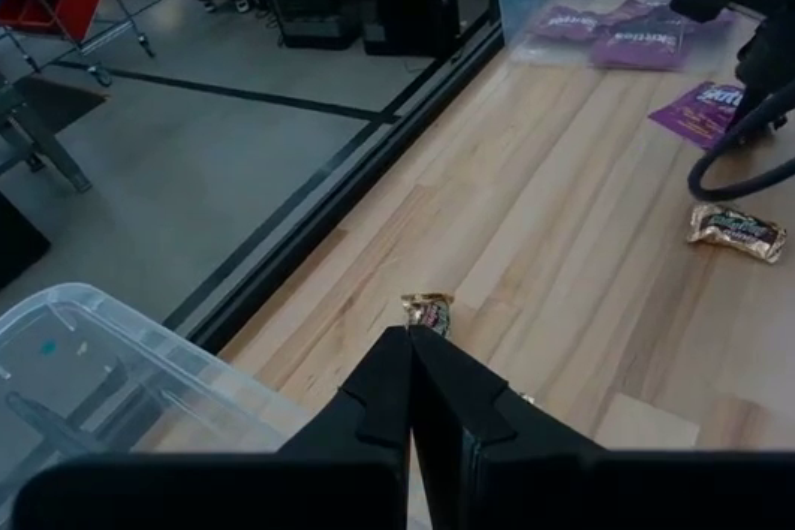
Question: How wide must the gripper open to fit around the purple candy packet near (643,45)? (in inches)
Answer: 1.7 in

